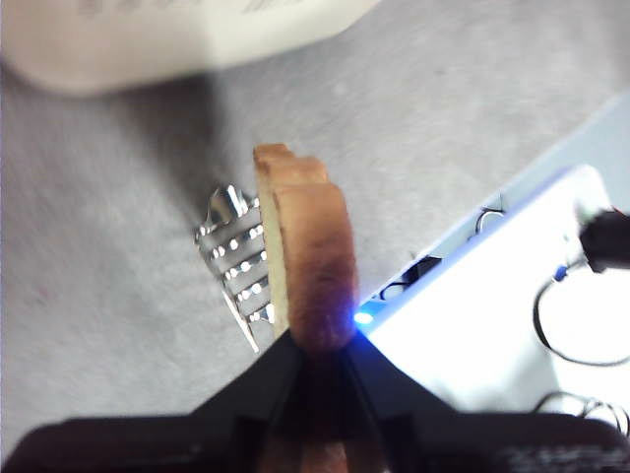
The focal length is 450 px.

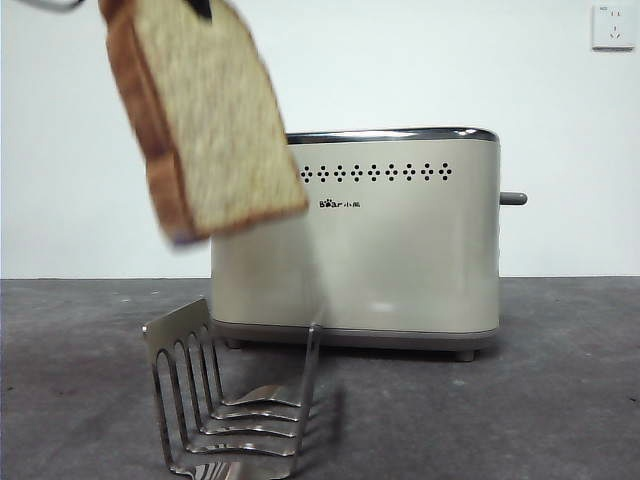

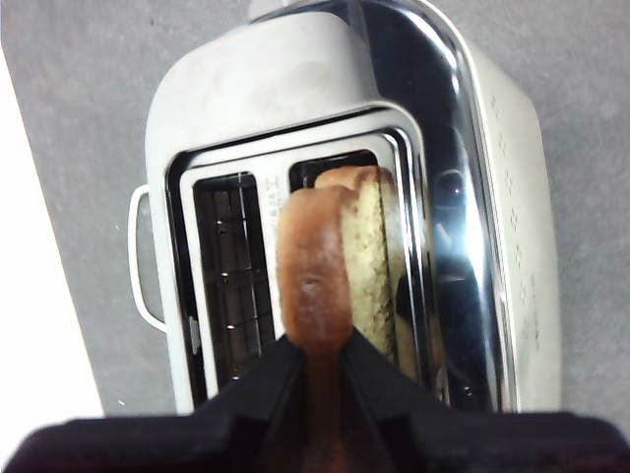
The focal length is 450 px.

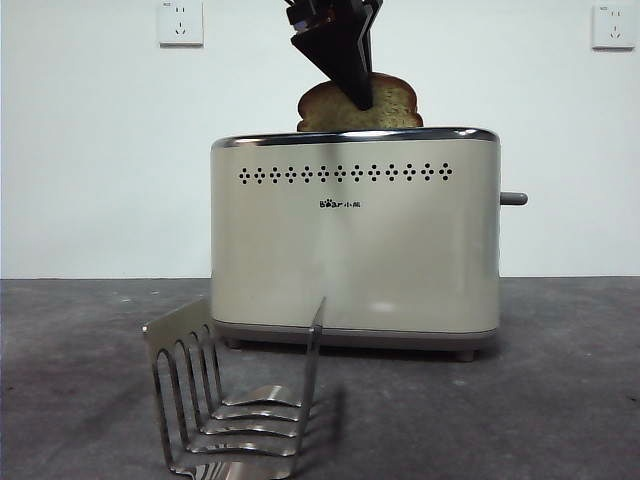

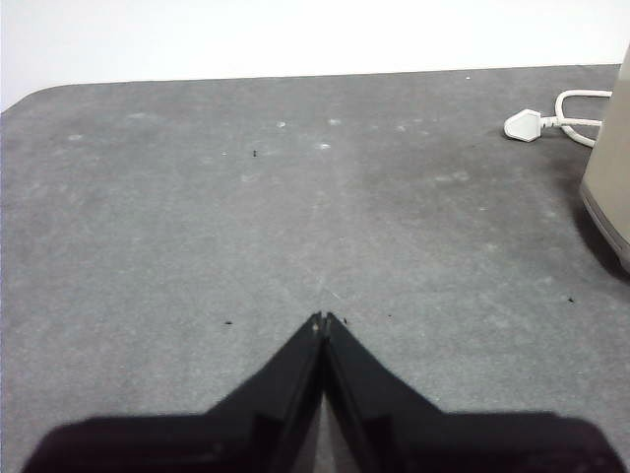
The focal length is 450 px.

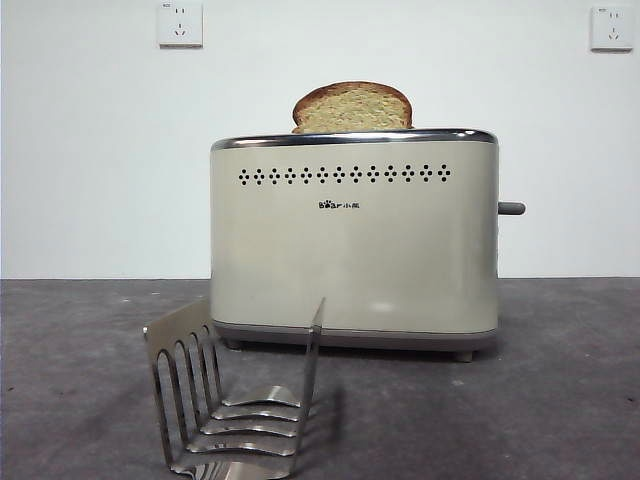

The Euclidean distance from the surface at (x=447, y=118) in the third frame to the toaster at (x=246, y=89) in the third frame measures 8.0 cm.
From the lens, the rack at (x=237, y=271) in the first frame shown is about 33.2 cm away.
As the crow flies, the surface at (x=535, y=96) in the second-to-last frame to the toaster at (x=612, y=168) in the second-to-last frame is 34.0 cm.
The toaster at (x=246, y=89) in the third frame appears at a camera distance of 17.3 cm.
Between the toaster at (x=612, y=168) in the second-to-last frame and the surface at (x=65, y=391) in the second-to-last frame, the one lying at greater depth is the toaster at (x=612, y=168) in the second-to-last frame.
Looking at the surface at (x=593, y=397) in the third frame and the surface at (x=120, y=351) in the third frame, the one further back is the surface at (x=120, y=351) in the third frame.
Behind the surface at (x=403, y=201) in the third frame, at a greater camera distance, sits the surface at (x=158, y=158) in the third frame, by 5.9 cm.
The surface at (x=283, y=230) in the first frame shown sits 10.3 cm from the camera.
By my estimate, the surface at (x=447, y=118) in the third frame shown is 13.5 cm from the camera.
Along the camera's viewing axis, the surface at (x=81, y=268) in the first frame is 29.2 cm out.
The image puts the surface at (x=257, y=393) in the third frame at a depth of 8.6 cm.
